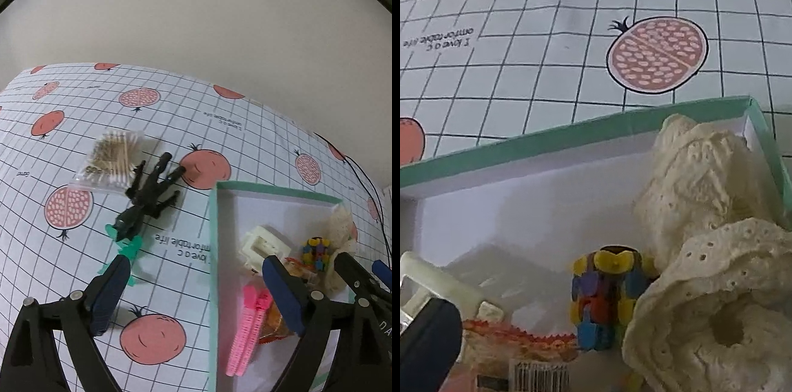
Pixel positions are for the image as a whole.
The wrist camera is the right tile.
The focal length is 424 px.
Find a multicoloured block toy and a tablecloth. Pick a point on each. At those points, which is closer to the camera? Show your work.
Multicoloured block toy: at (606, 299), depth ~ 16.4 cm
Tablecloth: at (523, 37), depth ~ 28.4 cm
Depths: 16.4 < 28.4
Closer to the camera: multicoloured block toy
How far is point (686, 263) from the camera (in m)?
0.14
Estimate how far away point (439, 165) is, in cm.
20.3
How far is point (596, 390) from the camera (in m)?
0.16
